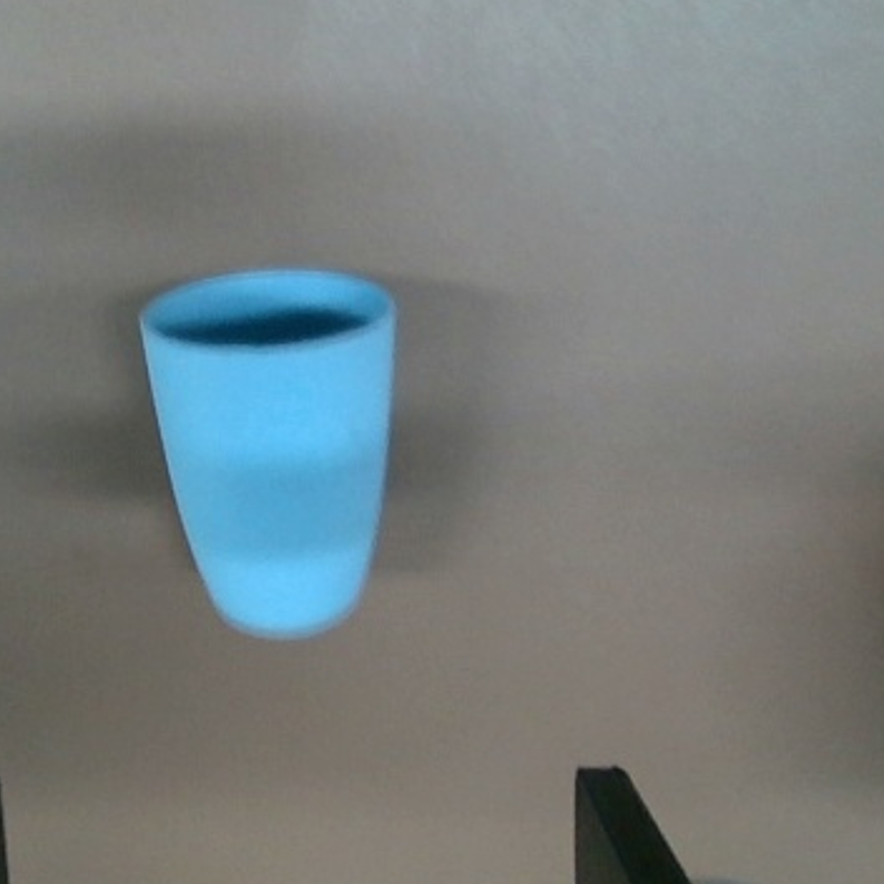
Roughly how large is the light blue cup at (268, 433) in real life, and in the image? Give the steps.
Real size ≈ 12.2 cm
Edges: (268, 272), (268, 636)
Size in pixels = 636 - 272 = 364 px
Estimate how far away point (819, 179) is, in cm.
30.8
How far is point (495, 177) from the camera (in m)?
0.312
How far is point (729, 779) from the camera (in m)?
0.397
